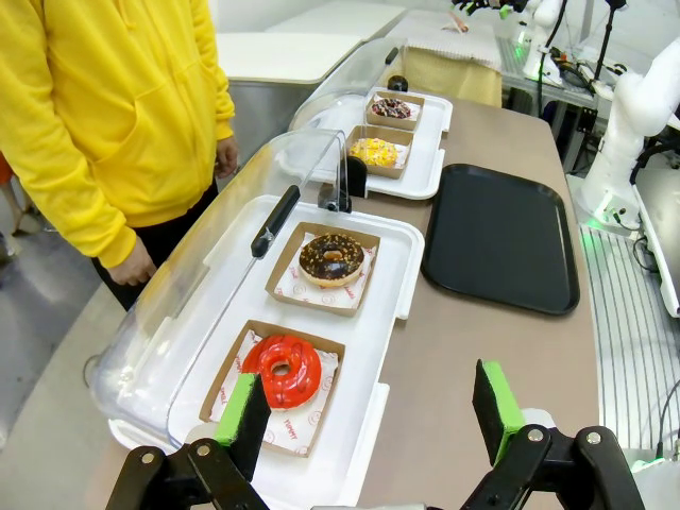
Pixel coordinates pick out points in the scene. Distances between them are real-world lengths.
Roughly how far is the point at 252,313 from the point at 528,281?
0.426 metres

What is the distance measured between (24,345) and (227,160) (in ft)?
5.571

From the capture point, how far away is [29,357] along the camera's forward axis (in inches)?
55.42

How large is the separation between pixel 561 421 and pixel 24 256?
279.9 centimetres

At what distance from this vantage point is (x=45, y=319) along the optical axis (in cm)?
156.2

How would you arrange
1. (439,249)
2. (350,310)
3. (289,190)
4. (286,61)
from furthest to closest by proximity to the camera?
1. (286,61)
2. (439,249)
3. (350,310)
4. (289,190)

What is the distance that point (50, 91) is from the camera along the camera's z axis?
0.346m

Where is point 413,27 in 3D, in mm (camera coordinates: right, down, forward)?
(348, -1309, 1715)

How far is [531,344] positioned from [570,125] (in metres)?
2.222

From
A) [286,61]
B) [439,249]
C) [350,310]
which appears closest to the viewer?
[350,310]

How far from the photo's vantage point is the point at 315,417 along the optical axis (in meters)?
0.419

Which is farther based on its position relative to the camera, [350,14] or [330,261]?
[350,14]

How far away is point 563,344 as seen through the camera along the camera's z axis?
491mm

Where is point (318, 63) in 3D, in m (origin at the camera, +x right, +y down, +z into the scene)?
(-0.091, -0.647, 1.049)

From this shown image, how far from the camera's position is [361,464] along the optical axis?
0.362m

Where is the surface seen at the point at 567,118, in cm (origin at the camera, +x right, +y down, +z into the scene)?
(143.6, -102.2, 207.8)

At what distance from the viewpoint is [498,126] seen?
91.5 centimetres

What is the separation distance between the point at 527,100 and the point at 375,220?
211.4 centimetres

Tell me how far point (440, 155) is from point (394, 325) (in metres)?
0.416

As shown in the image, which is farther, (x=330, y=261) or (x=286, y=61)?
(x=286, y=61)

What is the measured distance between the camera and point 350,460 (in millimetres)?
385

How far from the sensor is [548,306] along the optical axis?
0.533 m

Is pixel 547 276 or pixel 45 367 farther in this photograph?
pixel 45 367
